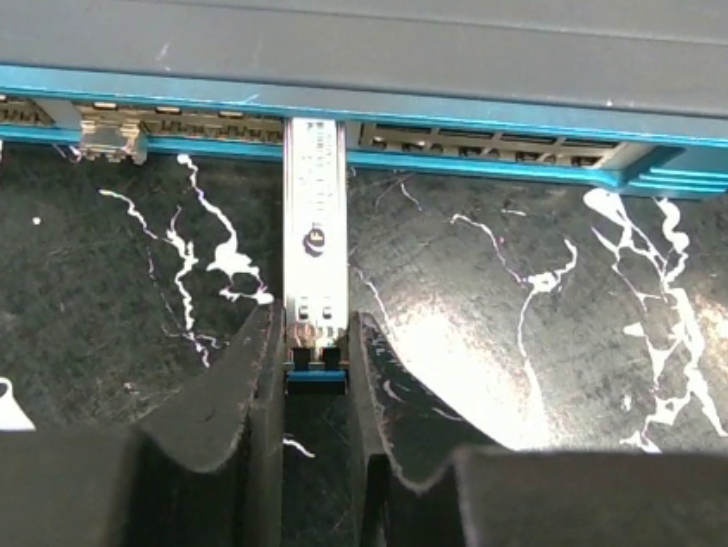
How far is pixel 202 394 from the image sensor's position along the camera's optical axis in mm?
95

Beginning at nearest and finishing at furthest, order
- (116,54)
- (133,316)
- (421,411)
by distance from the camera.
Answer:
(421,411) → (116,54) → (133,316)

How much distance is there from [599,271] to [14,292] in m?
0.148

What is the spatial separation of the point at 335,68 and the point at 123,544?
0.108 metres

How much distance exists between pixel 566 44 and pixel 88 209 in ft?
0.394

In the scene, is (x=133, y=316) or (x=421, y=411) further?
(x=133, y=316)

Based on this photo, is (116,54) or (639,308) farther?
(639,308)

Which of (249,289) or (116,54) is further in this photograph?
(249,289)

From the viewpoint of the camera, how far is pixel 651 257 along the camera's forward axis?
0.175 m

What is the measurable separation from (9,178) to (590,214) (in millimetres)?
151

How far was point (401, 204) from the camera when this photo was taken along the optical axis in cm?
17.4

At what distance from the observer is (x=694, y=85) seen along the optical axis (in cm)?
13.6

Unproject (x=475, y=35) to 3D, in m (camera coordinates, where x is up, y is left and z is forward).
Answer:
(0.048, -0.022, 0.135)

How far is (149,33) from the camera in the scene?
0.431 feet

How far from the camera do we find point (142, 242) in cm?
16.8

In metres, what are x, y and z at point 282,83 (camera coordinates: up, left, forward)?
(0.038, 0.016, 0.132)

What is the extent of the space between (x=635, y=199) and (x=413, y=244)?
2.35 inches

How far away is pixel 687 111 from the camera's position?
136 mm

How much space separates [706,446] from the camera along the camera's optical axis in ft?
0.554

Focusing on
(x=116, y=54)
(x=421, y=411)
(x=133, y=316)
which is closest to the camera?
(x=421, y=411)

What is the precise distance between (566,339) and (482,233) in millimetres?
33

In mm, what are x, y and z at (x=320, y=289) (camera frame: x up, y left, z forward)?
(-3, 9, 140)

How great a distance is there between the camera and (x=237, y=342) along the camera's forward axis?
0.396 ft
